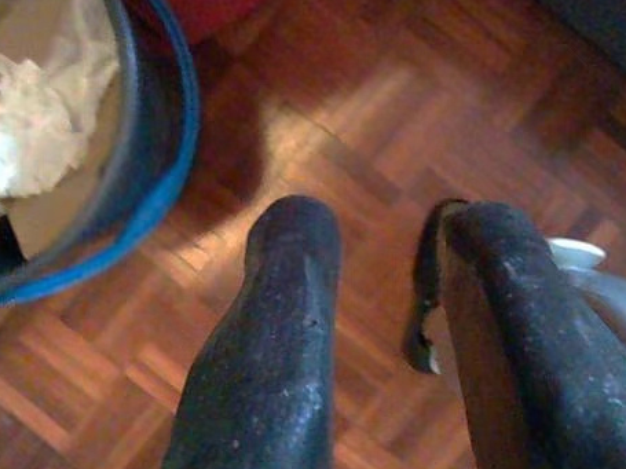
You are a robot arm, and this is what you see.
Operator: In this picture, how far from the camera is the point at (x=468, y=190)? Give it in m.
Robot: 0.633 m.
Operator: Distance from the point at (x=43, y=18) to the point at (x=47, y=424)? Give it in m.
Robot: 0.495 m.
Operator: need distance the point at (x=557, y=87) to the point at (x=171, y=297)
Give it in m.
Robot: 0.523 m.
Operator: Not the pixel distance, the real one: how far is the point at (x=582, y=149) from the point at (x=270, y=262)? Give it in m.
Robot: 0.635 m.
